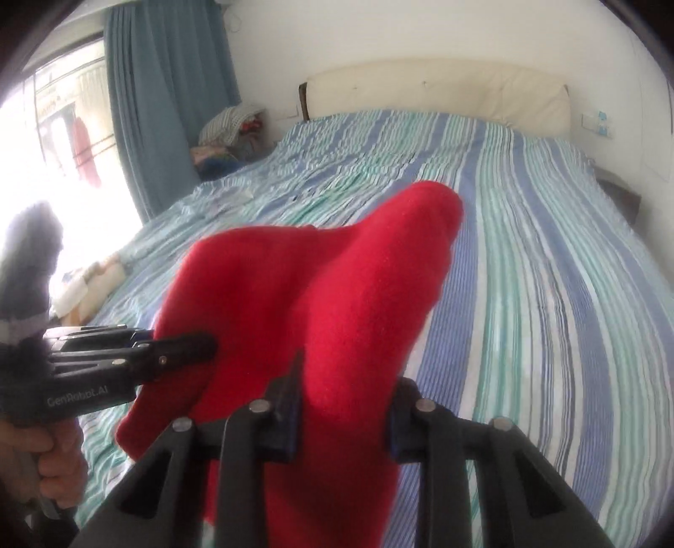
Depth order question: does the point at (360, 170) come after the point at (159, 173) going away from the camera? Yes or no? Answer: No
distance the point at (432, 171) and the point at (500, 260) Answer: Approximately 52.8 cm
Can the camera see the cream headboard right now? Yes or no? Answer: Yes
